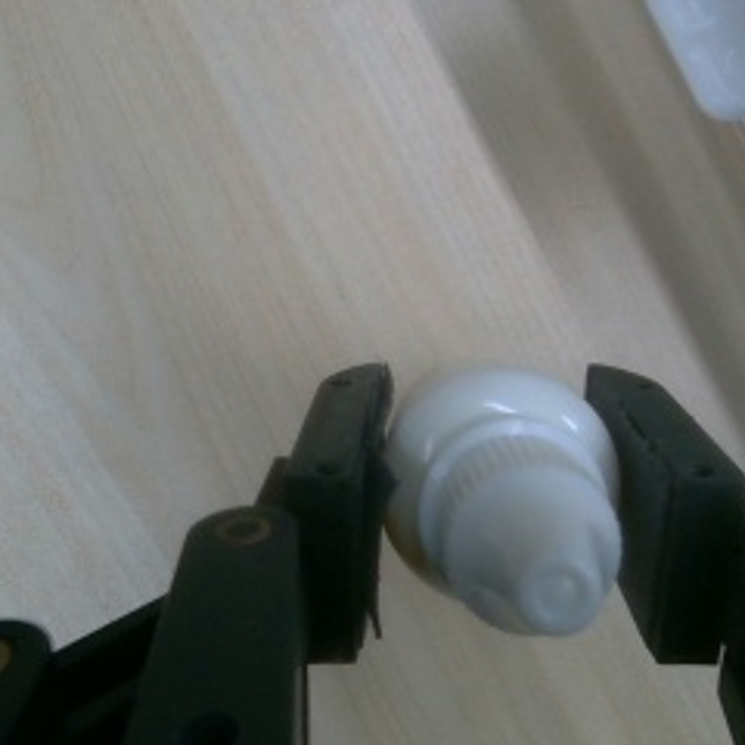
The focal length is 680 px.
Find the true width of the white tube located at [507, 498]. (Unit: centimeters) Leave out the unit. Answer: 2.8
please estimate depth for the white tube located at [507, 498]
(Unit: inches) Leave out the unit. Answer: 2.8
